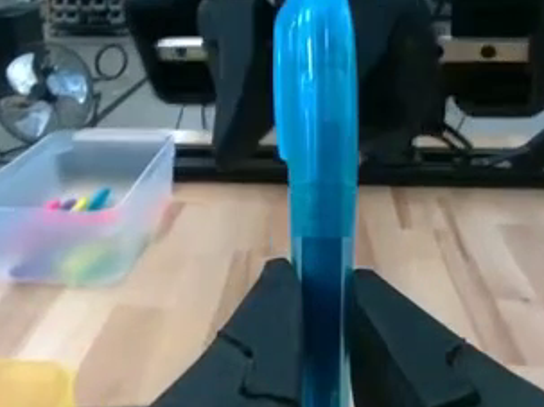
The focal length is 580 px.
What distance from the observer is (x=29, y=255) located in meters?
0.437

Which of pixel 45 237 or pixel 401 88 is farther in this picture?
pixel 45 237

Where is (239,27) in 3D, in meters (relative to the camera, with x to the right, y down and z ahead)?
(-0.013, -0.073, 0.239)

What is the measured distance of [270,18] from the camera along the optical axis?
0.249 meters

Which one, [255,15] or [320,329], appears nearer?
[320,329]

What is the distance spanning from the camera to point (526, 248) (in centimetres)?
48.4

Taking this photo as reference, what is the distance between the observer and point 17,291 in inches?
17.33

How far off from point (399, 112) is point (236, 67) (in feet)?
0.226

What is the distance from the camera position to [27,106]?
303.4 centimetres

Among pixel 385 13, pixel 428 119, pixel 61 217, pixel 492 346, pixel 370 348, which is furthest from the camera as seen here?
pixel 61 217

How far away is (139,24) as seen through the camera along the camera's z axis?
275 mm

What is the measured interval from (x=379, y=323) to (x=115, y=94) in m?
3.685

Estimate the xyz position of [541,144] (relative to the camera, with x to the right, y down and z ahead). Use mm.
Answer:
(275, -61, 587)

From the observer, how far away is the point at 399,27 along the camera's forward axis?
0.727 ft

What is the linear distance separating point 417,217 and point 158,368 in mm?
286

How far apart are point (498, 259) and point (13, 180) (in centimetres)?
41.1

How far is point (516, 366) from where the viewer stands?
1.165 feet

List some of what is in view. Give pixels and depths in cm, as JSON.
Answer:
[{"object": "blue marker", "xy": [313, 205], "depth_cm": 9.7}]
